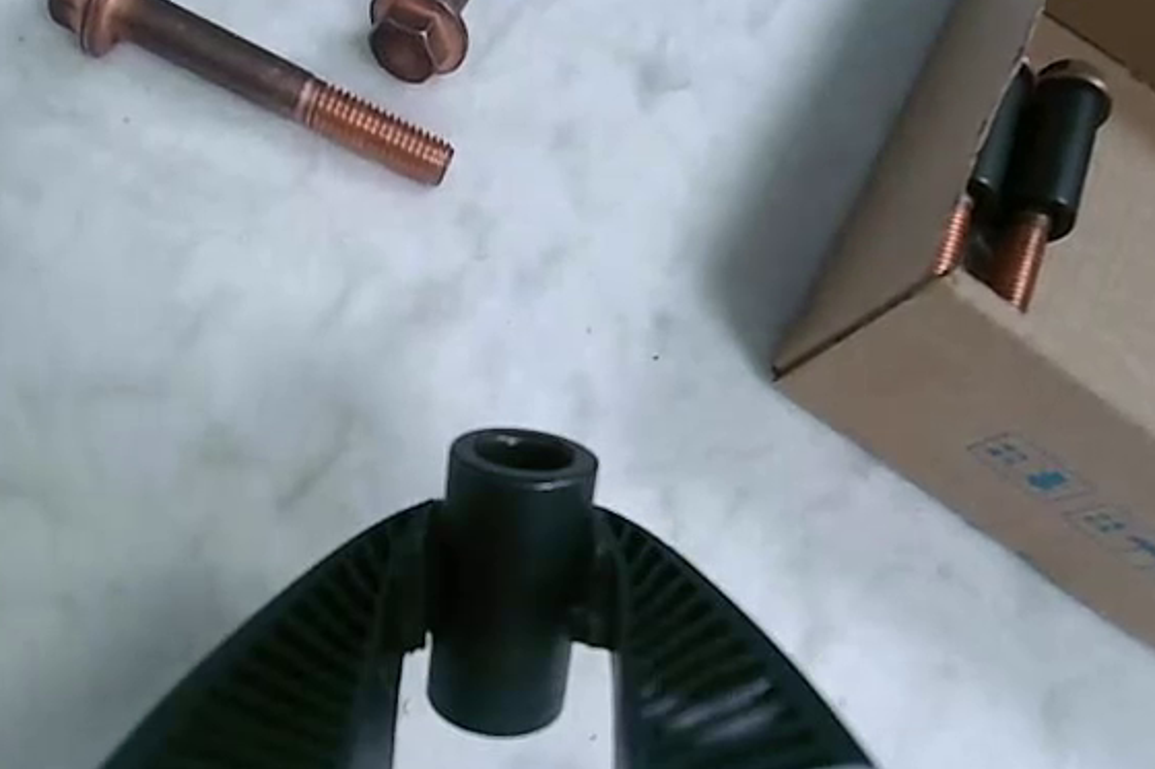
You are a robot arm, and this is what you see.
Can you estimate how wide the upright black sleeve at (516, 572) actually is? Reply in plain English.
20 millimetres or so.
How much does the upright black sleeve at (516, 572) measure along its longest side? Reply in plain English.
About 41 millimetres, I think.
What's the depth to the upright black sleeve at (516, 572)? Reply in plain English.
Estimated at 115 millimetres.
